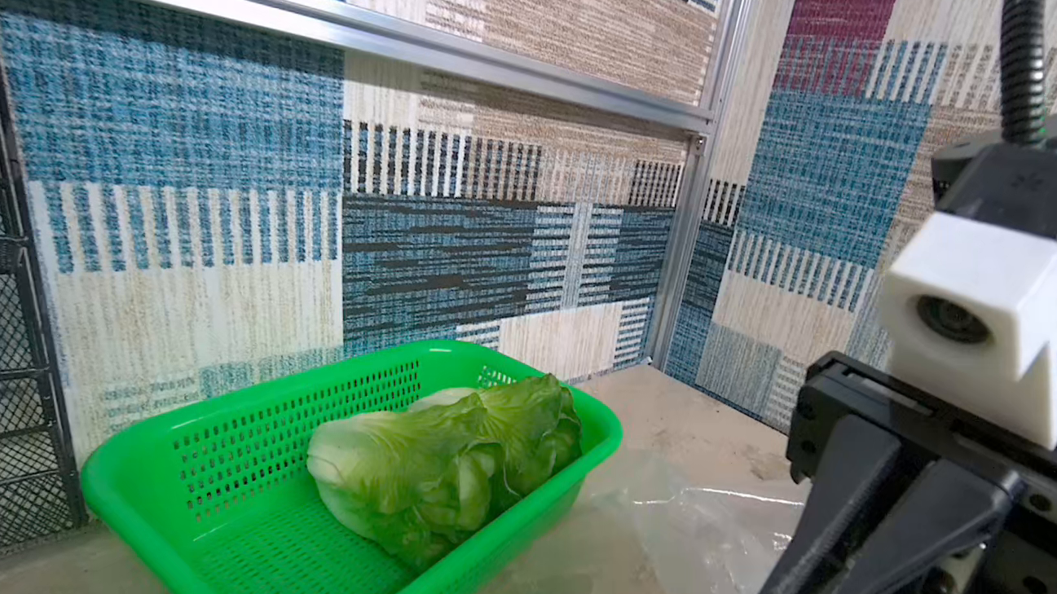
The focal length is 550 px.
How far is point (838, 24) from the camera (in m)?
0.702
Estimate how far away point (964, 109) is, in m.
0.628
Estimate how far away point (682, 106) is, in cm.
75.6
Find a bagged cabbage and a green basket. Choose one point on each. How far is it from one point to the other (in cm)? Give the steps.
Bagged cabbage: at (420, 476), depth ~ 40.5 cm
Green basket: at (197, 482), depth ~ 41.4 cm
Difference across the image ~ 17.1 cm
Depth difference = 41.4 - 40.5 = 0.9 cm
Total distance = sqrt(difference across the image**2 + depth difference**2) = sqrt(17.1**2 + 0.9**2) = 17.1 cm
